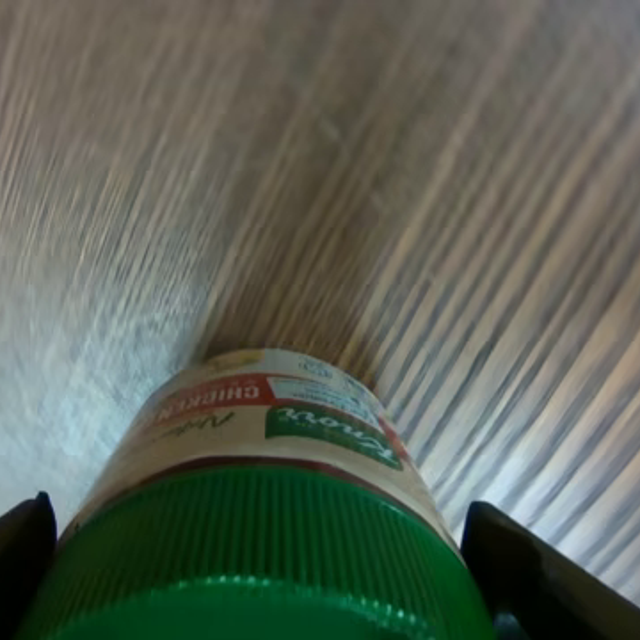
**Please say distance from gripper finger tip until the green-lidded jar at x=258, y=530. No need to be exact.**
About 3 cm from the green-lidded jar at x=258, y=530.

